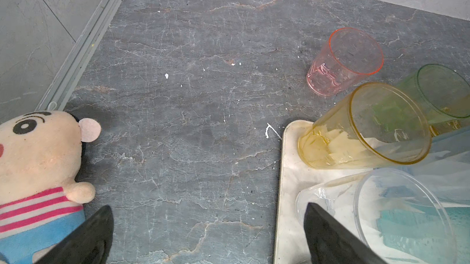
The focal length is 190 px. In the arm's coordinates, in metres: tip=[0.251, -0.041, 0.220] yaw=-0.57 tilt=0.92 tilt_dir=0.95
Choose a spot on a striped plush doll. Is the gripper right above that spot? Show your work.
Striped plush doll: pixel (25, 158)
Going straight down, the gripper lands at: (200, 211)
Gap right in the picture ≈ -0.195 m
Gap up in the picture ≈ 0.051 m
Picture right, in the arm's axes = (cos(yaw), sin(yaw)) = (cos(-0.57), sin(-0.57)) = (0.842, -0.540)
Picture up, in the arm's axes = (-sin(yaw), cos(yaw)) = (0.540, 0.842)
Move = gap right × picture right + gap up × picture up = -0.195 × (0.842, -0.540) + 0.051 × (0.540, 0.842) = (-0.137, 0.148) m
Target = tip + move = (0.251, -0.041) + (-0.137, 0.148) = (0.114, 0.107) m
Distance to move = √((-0.137)² + 0.148²) = 0.202 m
Lined up (within 0.02 m)? 0.202 ≥ 0.02, so no
